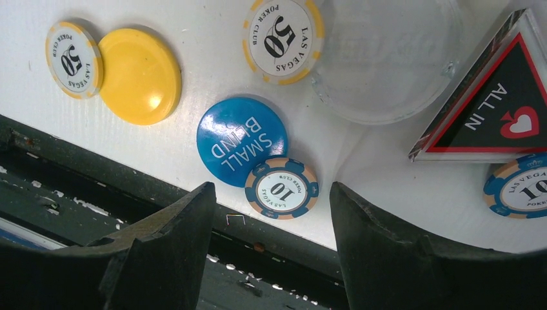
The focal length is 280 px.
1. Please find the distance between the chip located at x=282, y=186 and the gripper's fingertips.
~0.5 centimeters
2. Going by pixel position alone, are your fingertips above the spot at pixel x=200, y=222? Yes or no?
yes
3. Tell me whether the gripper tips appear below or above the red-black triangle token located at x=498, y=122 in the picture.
below
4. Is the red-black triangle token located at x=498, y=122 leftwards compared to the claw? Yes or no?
no
